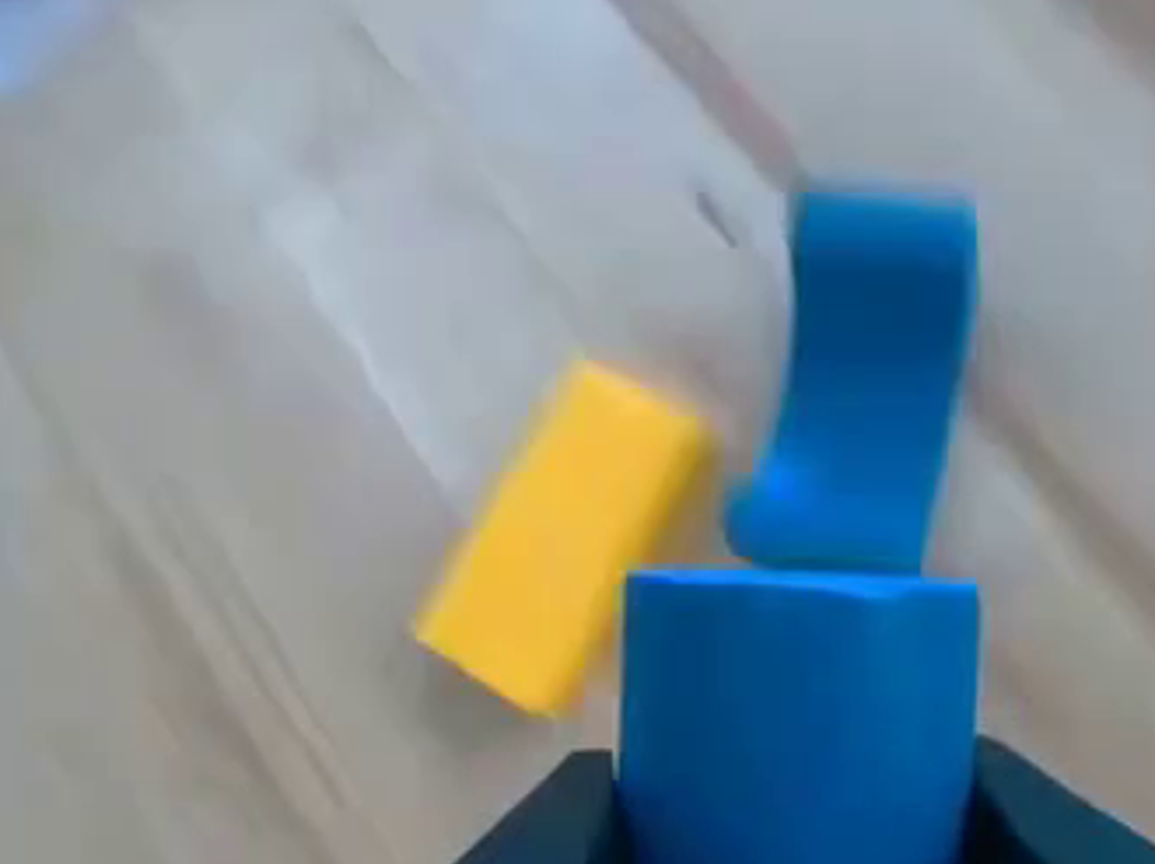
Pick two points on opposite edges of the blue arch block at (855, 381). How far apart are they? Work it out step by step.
True span ≈ 3.0 cm
Edge pixels: (790, 368), (958, 403)
Span in pixels = √((958 − 790)² + (403 − 368)²) = 172 px
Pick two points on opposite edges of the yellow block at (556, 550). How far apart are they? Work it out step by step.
True span ≈ 6.0 cm
Edge pixels: (485, 679), (646, 388)
Span in pixels = √((646 − 485)² + (679 − 388)²) = 333 px
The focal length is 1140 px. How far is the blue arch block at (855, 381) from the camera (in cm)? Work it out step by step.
Distance from the camera = focal length × true span / span in pixels = 1140 × 3.0 / 172 = 19.9 cm
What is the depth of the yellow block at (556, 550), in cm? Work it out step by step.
Distance from the camera = focal length × true span / span in pixels = 1140 × 6.0 / 333 = 20.5 cm
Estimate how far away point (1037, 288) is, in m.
0.21
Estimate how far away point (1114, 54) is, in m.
0.21
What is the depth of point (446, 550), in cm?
22.8
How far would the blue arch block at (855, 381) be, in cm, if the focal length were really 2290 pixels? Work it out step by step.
Distance from the camera = focal length × true span / span in pixels = 2290 × 3.0 / 172 = 39.9 cm
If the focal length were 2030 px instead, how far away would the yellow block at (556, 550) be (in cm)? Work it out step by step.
Distance from the camera = focal length × true span / span in pixels = 2030 × 6.0 / 333 = 36.6 cm
